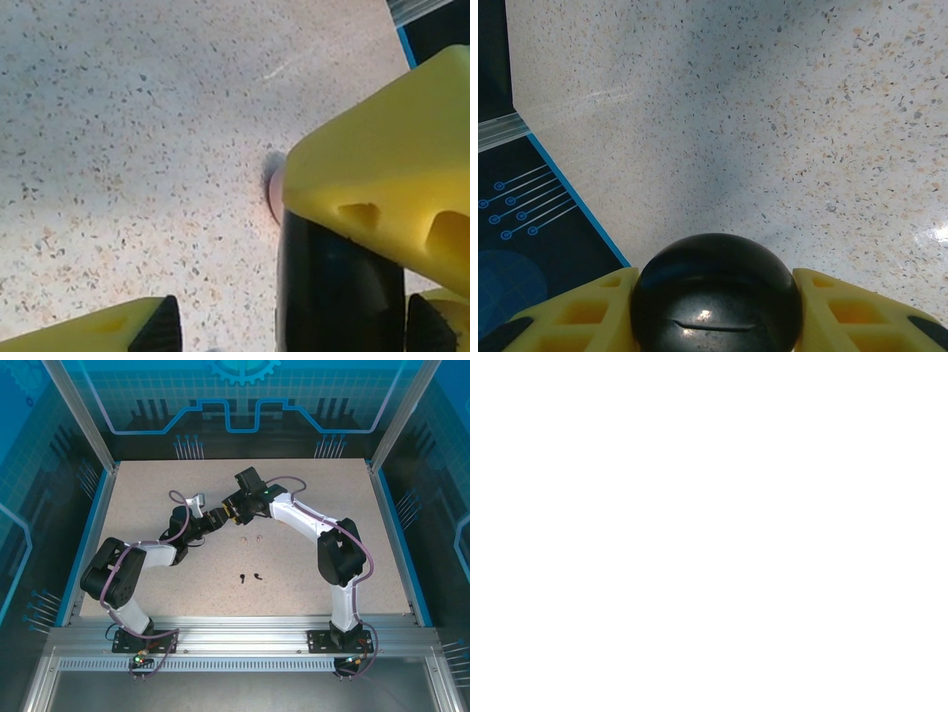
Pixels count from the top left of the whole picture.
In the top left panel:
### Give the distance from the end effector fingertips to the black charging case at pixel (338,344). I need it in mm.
13 millimetres

